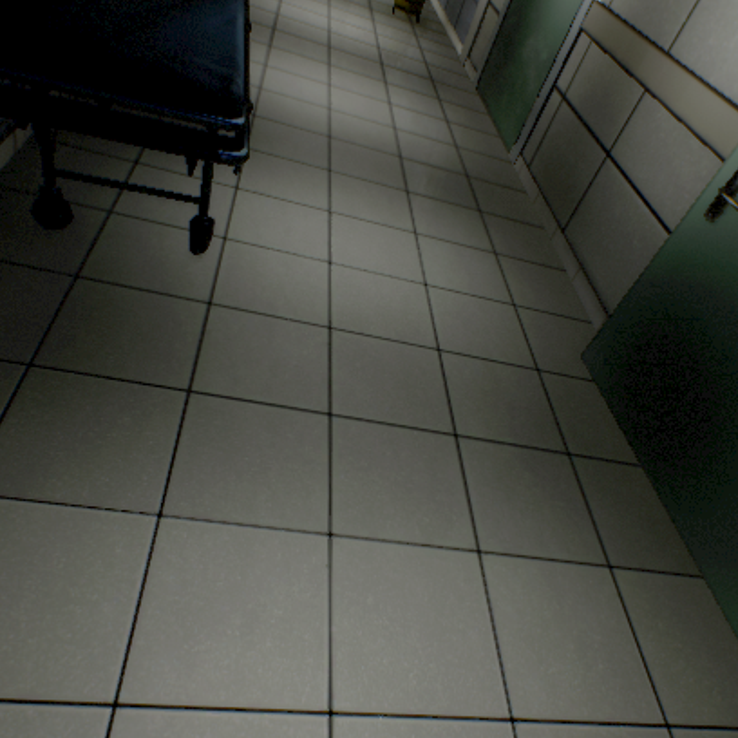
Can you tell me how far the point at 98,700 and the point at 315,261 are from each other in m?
2.03

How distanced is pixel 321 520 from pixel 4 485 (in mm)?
886

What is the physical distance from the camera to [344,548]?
1730mm

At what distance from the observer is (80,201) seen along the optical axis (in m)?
2.60

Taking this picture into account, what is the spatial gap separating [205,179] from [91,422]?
1.09m

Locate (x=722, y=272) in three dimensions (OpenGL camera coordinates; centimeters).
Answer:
(129, 35, -214)

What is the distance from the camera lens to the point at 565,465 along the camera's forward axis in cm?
229

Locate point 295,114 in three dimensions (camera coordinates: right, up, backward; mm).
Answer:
(-500, 1721, -4047)

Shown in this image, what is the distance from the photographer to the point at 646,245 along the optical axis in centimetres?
292

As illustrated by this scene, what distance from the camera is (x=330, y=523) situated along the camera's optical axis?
178 cm

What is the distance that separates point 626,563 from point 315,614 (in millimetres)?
1157

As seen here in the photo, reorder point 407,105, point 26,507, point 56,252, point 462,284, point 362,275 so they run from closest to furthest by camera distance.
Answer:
point 26,507
point 56,252
point 362,275
point 462,284
point 407,105

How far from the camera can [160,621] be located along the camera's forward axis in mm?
1427

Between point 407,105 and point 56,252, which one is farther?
point 407,105

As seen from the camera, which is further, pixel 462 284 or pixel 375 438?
pixel 462 284

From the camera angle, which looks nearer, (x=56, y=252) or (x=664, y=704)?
(x=664, y=704)

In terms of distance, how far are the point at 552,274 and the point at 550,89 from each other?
5.35ft

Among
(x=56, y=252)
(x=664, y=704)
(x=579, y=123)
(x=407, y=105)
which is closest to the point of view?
(x=664, y=704)

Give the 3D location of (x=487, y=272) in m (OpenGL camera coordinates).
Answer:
(0.66, 0.53, -3.25)

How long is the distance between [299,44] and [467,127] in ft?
5.45

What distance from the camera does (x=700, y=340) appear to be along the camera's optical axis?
7.17ft

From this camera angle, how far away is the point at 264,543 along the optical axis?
65.6 inches

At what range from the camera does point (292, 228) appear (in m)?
2.97
